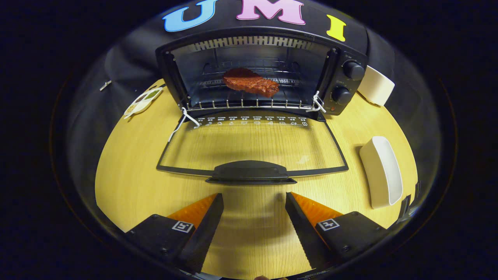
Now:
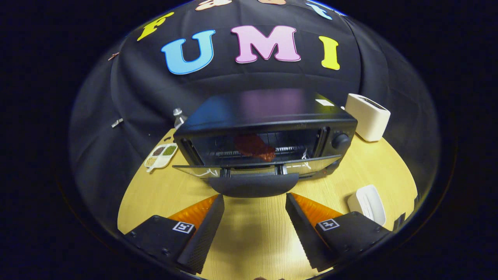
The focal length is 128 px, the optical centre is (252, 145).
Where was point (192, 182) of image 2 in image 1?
[170, 117]
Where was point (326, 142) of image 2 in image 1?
[336, 67]
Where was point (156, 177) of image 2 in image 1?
[134, 123]
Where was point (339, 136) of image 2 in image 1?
[351, 63]
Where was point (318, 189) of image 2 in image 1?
[324, 131]
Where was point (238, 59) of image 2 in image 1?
[239, 14]
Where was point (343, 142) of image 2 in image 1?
[356, 68]
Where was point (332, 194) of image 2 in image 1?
[341, 139]
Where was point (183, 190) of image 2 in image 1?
[158, 130]
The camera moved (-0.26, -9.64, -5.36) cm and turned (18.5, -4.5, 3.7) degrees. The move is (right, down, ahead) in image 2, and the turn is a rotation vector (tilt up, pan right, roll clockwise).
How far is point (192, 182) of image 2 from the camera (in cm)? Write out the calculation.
In image 1: (170, 117)
Lens distortion: too large to triangulate
Depth ≈ 33.2 cm
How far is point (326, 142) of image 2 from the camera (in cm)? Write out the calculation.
In image 1: (336, 67)
Lens distortion: too large to triangulate
Depth ≈ 20.2 cm
